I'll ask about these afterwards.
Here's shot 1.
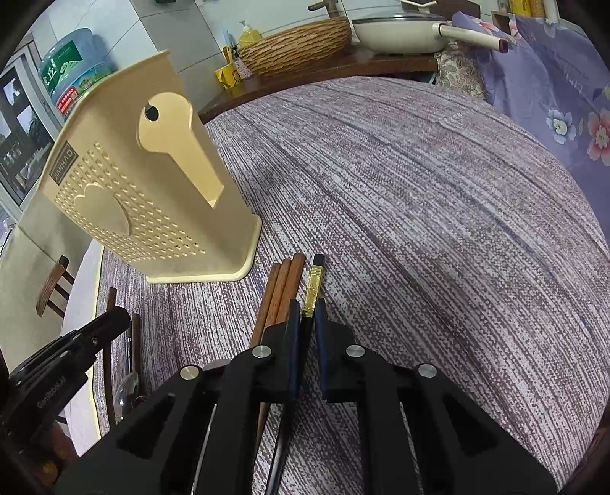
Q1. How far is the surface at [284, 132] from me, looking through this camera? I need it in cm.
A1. About 28.7 cm

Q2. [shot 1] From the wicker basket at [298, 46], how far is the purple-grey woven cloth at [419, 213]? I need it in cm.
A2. About 60.2 cm

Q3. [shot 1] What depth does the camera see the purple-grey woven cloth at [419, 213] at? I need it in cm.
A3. About 14.9 cm

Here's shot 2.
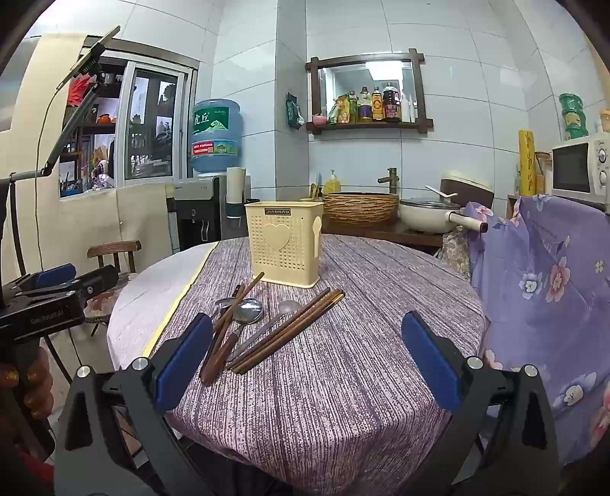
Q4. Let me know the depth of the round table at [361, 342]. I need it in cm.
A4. About 26.9 cm

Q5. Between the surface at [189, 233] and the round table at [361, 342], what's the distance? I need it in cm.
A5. About 110.7 cm

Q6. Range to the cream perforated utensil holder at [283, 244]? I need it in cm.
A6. About 42.4 cm

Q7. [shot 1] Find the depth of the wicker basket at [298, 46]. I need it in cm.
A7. About 45.1 cm

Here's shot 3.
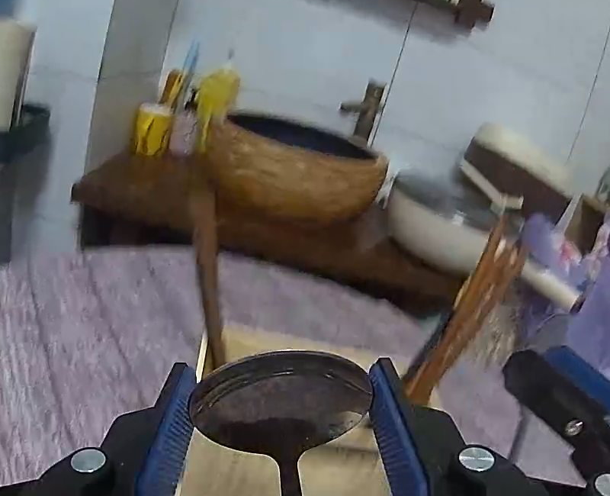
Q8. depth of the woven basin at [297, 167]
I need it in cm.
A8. About 79.6 cm

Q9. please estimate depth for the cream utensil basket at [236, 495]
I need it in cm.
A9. About 23.9 cm

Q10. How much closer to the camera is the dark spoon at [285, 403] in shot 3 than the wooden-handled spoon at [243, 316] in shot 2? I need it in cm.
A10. 20.2 cm

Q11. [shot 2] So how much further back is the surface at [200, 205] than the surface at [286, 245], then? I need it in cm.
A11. About 58.6 cm

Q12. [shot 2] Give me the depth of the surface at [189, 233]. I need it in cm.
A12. About 112.5 cm

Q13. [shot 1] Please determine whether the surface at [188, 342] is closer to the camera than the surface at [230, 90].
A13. Yep

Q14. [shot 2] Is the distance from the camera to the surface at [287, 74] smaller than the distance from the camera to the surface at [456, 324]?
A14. Nope

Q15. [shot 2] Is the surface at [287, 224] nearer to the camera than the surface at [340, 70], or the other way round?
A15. The surface at [287, 224]

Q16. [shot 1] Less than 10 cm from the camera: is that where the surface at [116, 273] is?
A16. Nope

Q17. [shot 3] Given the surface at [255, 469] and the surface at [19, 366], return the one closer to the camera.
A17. The surface at [255, 469]

